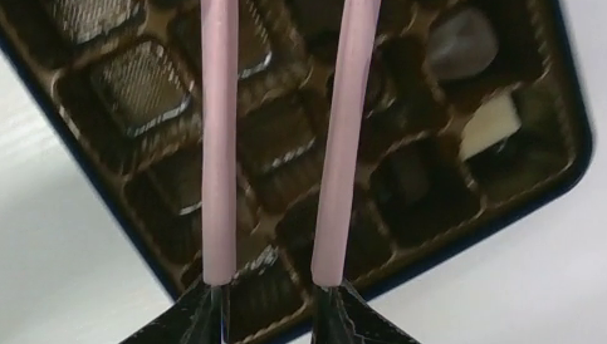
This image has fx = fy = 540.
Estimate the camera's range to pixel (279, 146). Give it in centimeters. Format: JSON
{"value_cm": 25.1}
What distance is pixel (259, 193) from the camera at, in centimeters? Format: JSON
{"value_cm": 22.7}
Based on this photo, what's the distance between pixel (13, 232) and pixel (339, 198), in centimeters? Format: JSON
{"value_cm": 19.0}
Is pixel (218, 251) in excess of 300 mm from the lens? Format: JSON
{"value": false}
